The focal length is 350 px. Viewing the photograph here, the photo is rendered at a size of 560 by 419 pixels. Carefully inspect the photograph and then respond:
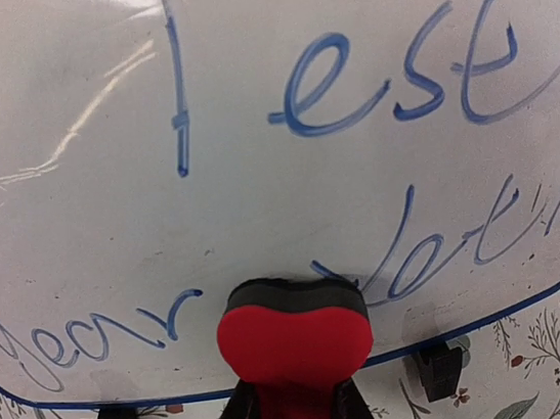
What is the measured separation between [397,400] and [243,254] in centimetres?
11.7

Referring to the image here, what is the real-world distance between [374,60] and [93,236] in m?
0.08

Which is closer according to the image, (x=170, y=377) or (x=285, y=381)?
(x=285, y=381)

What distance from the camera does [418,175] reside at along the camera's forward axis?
83 mm

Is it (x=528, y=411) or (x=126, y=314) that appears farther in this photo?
(x=528, y=411)

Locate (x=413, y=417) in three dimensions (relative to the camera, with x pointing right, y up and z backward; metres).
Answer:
(0.064, -0.102, -0.141)

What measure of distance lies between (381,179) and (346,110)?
20 mm

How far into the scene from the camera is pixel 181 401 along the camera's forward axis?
129mm

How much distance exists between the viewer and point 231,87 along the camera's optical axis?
6.7 centimetres

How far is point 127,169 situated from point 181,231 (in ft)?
0.07

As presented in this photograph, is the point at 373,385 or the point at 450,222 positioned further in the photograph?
the point at 373,385

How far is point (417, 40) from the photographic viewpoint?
0.07 metres

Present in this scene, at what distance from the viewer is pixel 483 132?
7.9 centimetres

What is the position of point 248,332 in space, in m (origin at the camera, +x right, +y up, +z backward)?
(-0.008, -0.029, -0.079)

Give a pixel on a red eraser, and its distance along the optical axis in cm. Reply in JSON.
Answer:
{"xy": [292, 336], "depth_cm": 7.9}

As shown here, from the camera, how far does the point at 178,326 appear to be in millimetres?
102

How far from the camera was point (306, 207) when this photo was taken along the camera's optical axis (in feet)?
0.27

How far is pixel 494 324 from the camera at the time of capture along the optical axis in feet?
0.49
